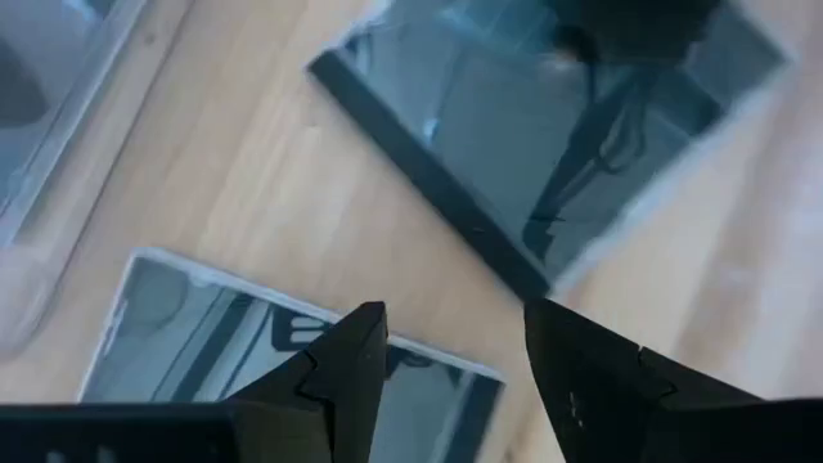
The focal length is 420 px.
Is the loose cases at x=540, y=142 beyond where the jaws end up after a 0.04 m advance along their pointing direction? Yes.
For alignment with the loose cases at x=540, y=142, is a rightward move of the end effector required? Yes.
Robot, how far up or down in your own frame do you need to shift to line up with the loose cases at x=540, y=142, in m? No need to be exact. up: 0.03
